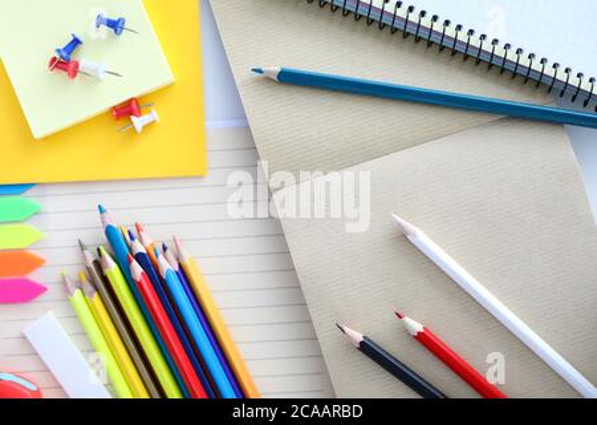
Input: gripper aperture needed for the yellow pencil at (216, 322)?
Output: 0.7cm
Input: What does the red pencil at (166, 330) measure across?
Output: 0.7cm
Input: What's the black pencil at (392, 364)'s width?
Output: 0.7cm
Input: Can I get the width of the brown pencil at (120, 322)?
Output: 0.6cm
